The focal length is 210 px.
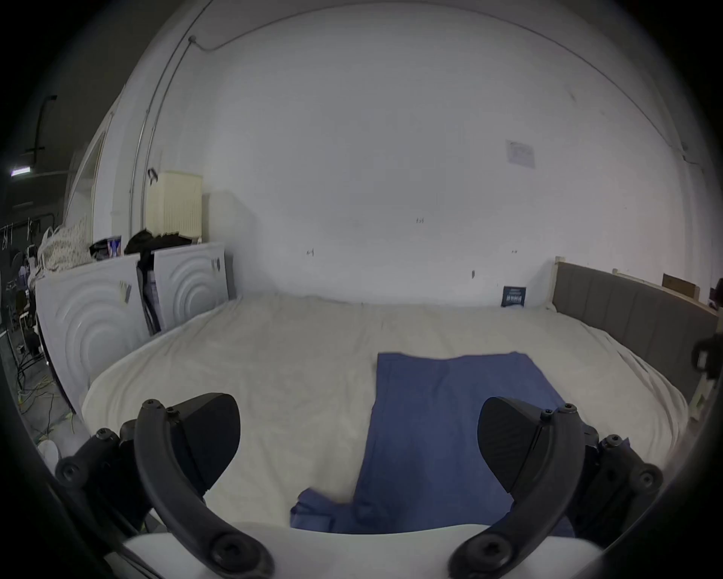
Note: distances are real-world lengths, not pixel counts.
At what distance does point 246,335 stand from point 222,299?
0.75 metres

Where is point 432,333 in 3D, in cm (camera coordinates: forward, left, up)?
(78.0, -26.8, -16.1)

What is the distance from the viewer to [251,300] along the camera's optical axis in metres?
1.08

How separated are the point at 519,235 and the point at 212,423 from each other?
1.47 m

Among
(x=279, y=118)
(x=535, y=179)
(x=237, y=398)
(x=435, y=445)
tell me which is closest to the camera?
(x=435, y=445)

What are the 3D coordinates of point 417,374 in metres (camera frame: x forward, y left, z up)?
(0.525, -0.147, -0.220)

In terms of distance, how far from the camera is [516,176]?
968 millimetres

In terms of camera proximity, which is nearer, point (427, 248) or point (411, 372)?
point (411, 372)

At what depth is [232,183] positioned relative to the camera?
1233 millimetres

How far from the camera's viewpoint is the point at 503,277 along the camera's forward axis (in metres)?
1.13

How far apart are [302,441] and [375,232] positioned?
107.4 centimetres

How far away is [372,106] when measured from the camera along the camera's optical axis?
0.99 metres

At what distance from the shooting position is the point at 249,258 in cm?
134.0

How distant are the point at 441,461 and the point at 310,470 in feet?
0.72

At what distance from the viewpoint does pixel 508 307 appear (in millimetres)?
1076

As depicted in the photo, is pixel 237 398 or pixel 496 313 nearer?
pixel 237 398

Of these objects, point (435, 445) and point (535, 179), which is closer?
point (435, 445)

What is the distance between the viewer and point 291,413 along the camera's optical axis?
382mm

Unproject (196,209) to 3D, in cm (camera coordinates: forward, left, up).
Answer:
(112.8, 115.1, 56.4)

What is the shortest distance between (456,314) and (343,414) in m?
0.77

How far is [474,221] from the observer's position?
1085 mm

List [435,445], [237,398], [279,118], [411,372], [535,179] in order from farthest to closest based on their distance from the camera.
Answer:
[279,118]
[535,179]
[411,372]
[237,398]
[435,445]

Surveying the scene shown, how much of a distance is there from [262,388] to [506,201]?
145.6 cm
